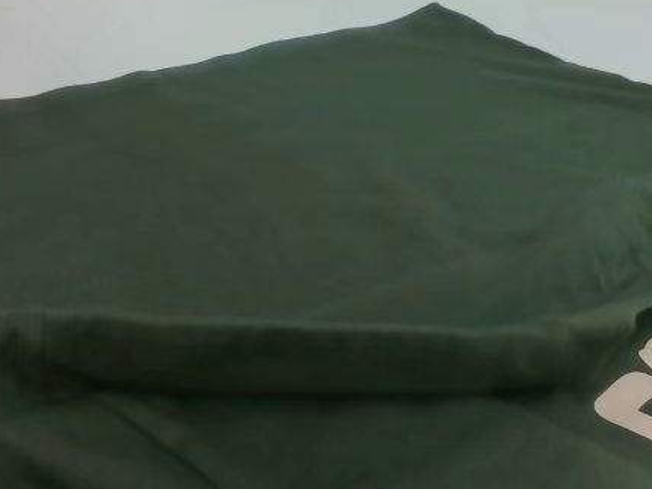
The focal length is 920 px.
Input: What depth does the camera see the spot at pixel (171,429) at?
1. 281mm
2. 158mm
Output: 1
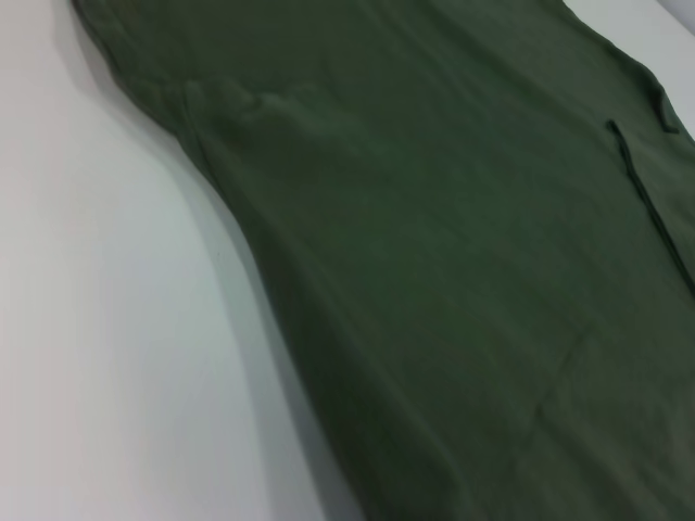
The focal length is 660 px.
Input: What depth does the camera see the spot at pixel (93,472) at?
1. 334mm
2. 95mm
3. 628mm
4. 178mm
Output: 4
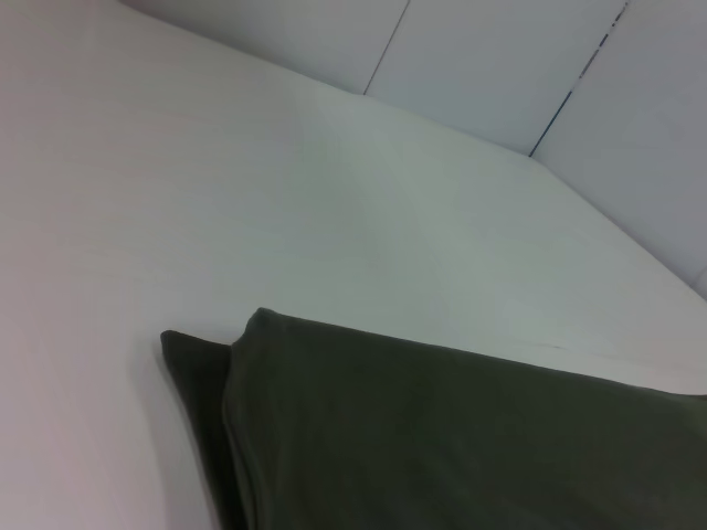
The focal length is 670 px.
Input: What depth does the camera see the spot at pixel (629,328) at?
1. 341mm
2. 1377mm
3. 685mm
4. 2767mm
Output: 3
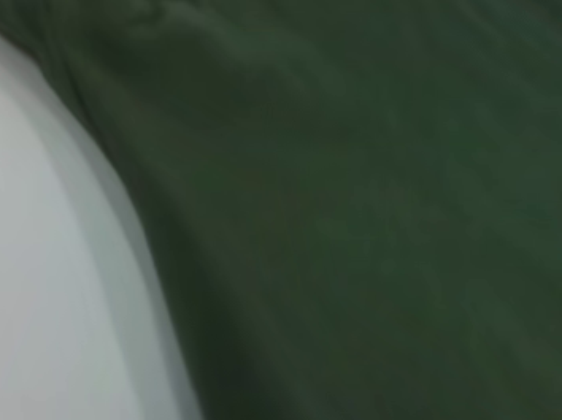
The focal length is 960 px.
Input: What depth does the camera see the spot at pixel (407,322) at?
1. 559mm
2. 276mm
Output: 2
